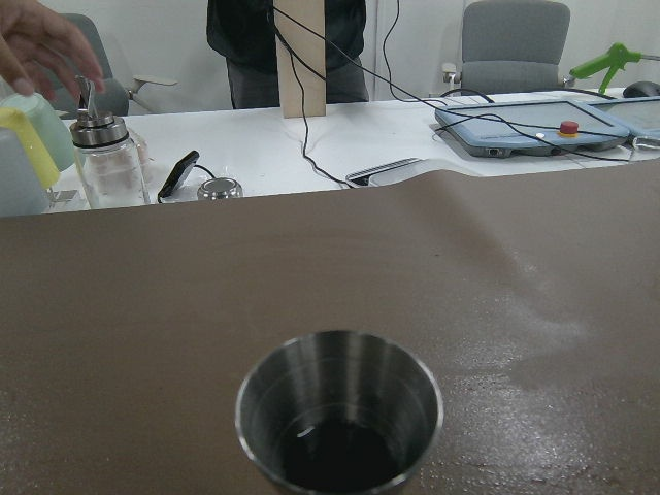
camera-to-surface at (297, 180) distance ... 76.2 centimetres
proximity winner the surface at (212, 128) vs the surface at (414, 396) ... The surface at (414, 396)
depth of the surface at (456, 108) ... 97.3 centimetres
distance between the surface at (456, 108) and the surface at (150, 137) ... 61.4 centimetres
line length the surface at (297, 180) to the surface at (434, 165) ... 21.4 centimetres
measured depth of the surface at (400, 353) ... 13.3 centimetres
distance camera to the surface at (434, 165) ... 69.9 centimetres
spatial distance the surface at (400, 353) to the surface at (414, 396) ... 1.3 centimetres
